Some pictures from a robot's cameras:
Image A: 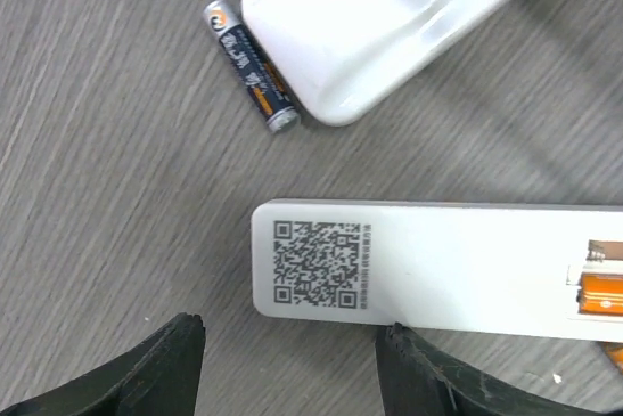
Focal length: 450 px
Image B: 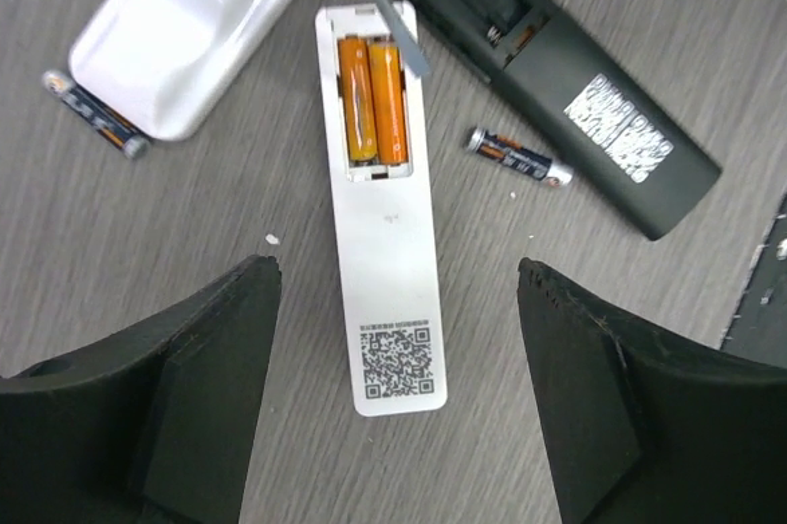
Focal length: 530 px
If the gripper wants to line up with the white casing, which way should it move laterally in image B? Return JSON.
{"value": "left"}
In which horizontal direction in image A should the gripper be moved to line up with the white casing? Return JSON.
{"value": "right"}
